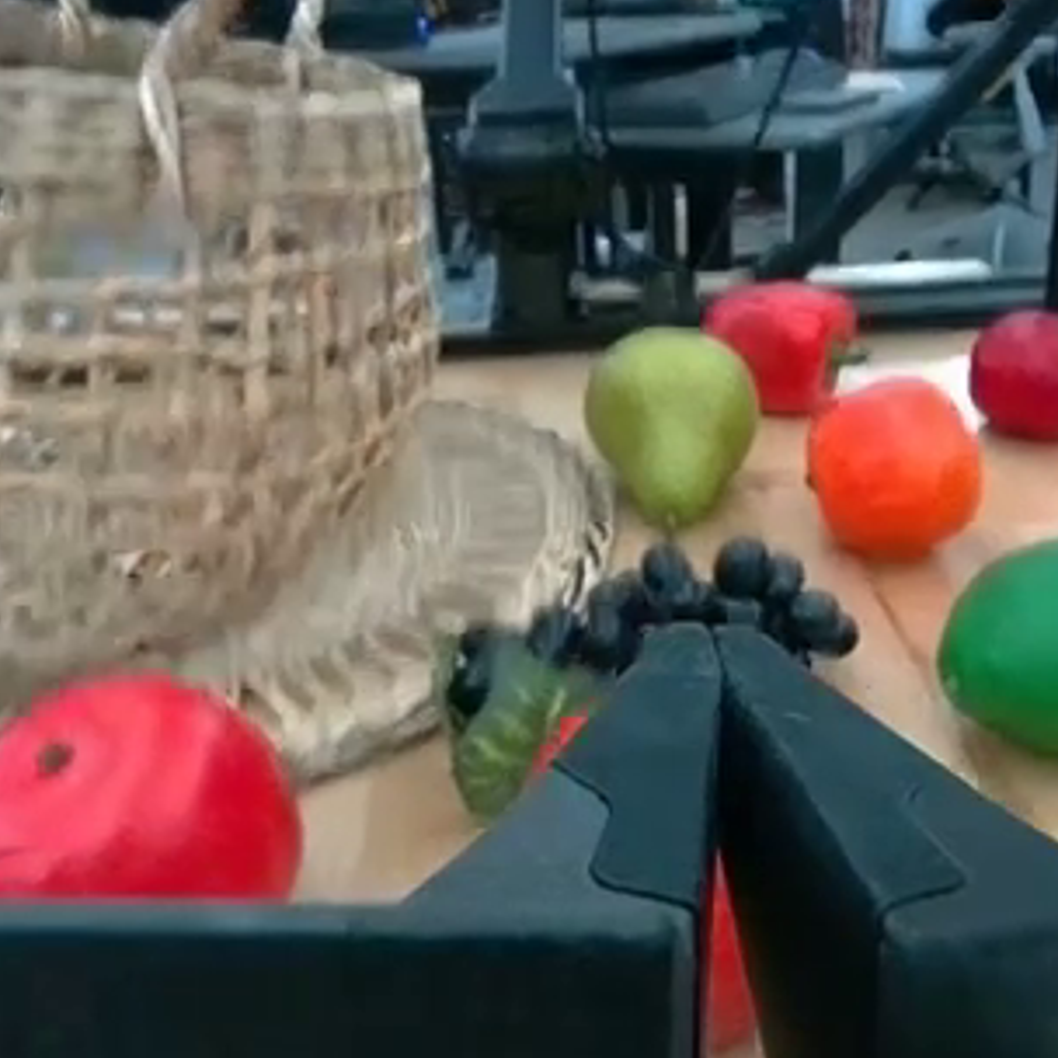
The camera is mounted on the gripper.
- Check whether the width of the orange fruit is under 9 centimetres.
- yes
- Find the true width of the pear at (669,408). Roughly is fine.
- 7 centimetres
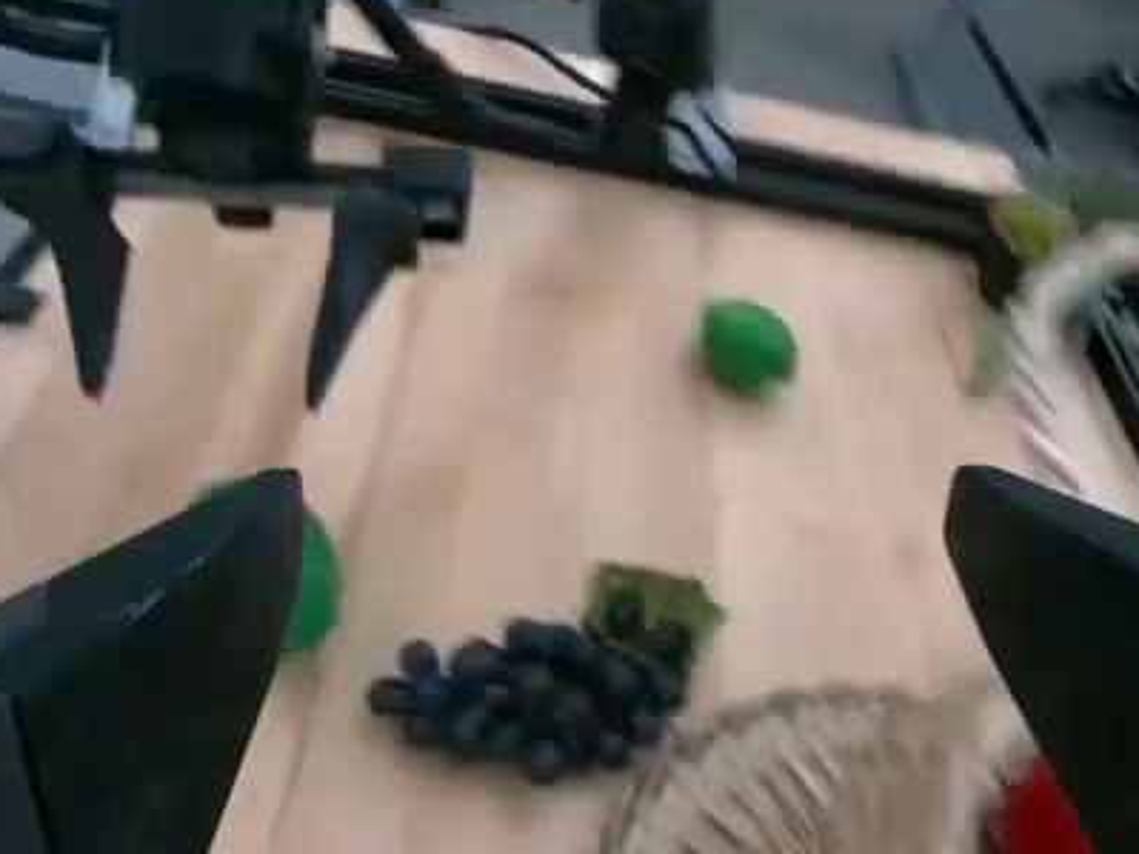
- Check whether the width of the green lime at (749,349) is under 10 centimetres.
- yes
